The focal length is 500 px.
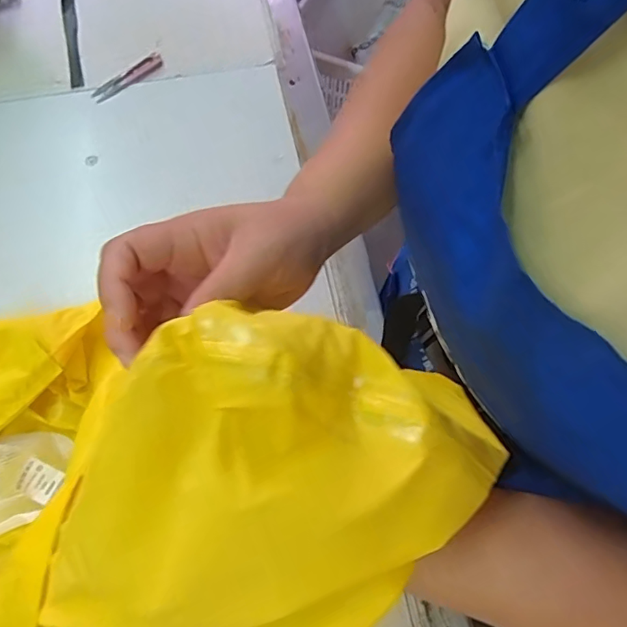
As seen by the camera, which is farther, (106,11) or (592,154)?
(106,11)

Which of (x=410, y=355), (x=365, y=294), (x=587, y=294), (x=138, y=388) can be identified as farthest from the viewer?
(x=365, y=294)

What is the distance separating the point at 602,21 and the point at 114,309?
0.675 ft

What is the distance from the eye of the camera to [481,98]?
7.87 inches

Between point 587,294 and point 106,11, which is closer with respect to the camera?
point 587,294

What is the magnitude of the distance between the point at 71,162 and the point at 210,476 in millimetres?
534

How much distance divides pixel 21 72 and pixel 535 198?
81.6 centimetres

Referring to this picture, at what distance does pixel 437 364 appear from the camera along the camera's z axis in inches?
14.56

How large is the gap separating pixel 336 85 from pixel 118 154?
95.7 centimetres

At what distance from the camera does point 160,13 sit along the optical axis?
699 mm

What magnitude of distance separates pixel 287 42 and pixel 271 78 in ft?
0.21

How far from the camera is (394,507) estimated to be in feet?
0.65

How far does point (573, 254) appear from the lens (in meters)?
0.18

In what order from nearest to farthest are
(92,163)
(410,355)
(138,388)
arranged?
(138,388) → (410,355) → (92,163)

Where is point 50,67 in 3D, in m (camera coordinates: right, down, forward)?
(-0.402, -0.376, 0.753)

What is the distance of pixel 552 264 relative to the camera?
0.602 feet

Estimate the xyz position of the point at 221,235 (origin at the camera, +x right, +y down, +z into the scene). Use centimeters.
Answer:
(-4.5, -3.8, 24.5)

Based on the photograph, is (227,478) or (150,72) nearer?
(227,478)

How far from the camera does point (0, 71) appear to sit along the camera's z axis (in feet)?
2.35

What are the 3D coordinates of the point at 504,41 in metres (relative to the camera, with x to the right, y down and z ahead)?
(0.069, -0.098, 0.186)

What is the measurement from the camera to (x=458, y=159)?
0.22 meters

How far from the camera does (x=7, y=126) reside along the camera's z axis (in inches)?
23.82

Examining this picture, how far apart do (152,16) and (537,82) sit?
2.291ft
